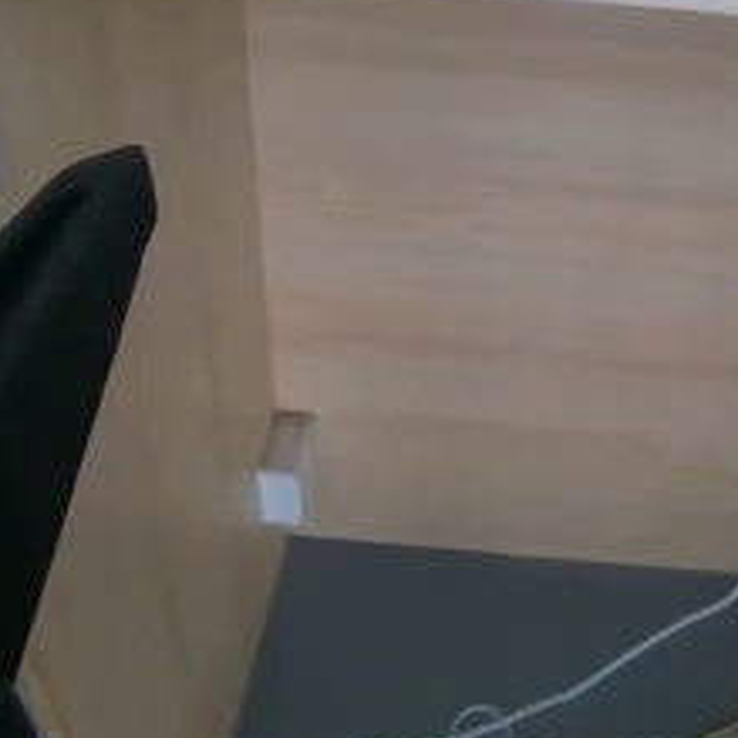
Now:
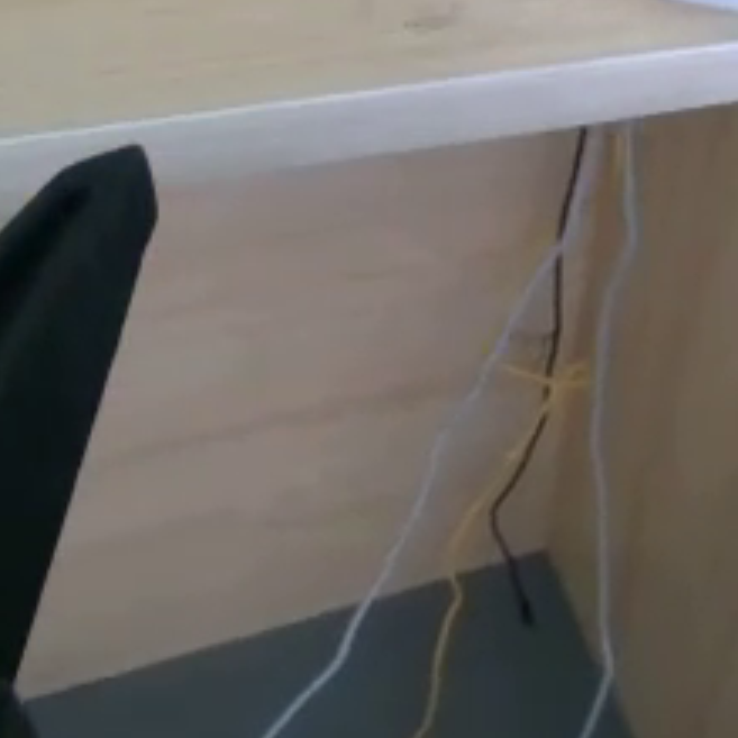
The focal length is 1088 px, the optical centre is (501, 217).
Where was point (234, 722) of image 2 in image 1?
[606, 635]
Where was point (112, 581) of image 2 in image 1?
[541, 473]
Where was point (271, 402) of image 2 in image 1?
[725, 354]
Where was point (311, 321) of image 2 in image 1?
out of view
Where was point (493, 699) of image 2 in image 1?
out of view
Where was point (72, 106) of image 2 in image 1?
out of view
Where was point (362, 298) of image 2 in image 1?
out of view
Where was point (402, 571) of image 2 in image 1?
out of view
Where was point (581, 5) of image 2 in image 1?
out of view
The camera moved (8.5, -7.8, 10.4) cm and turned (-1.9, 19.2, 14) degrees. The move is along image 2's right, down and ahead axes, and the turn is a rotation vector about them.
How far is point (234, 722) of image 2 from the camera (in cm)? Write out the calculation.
In image 1: (606, 635)
Lens distortion: small
Corrected for the turn = (606, 635) rotated by (1.9, -19.2, -14) degrees = (336, 605)
Shift in y = 605 − 722 = -117 px
Pixels from centre = 605 − 217 = 388 px
Depth = (focal length × move down − pixels from centre × move ahead) ÷ shift = (1088 × (-7.8) − 388 × 10.4) ÷ (-117) = (-8486.4 − 4035.2) ÷ (-117) = -12521.6 ÷ (-117) = 107.0 cm
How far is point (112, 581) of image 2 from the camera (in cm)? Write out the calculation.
In image 1: (541, 473)
Lens distortion: small
Corrected for the turn = (541, 473) rotated by (1.9, -19.2, -14) degrees = (231, 471)
Shift in x = 231 − 112 = 119 px
Pixels from centre = 231 − 501 = -270 px
Depth = (focal length × move right − pixels from centre × move ahead) ÷ shift = (1088 × 8.5 − (-270) × 10.4) ÷ 119 = (9248 − (-2808)) ÷ 119 = 12056 ÷ 119 = 101.3 cm
